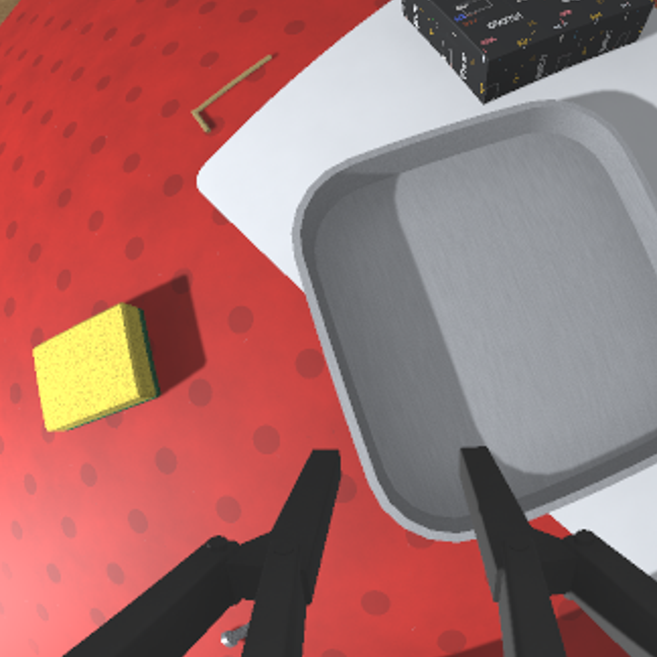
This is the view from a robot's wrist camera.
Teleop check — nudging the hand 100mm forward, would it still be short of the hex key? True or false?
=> True
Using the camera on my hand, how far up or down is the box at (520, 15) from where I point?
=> Looking through the wrist camera, the vertical separation between the gripper's forward line and the box at (520, 15) is 235mm up.
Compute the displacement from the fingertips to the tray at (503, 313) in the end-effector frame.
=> The TCP reaches the tray after a tool-frame translation of 64mm right, 32mm up and 134mm forward.
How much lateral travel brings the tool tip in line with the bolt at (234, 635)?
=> Measured left/right from the fingertips, the bolt at (234, 635) sits 112mm left.
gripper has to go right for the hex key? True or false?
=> False
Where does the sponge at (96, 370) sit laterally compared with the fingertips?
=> The arm's lateral step to align the jaws with the sponge at (96, 370) is 208mm left.
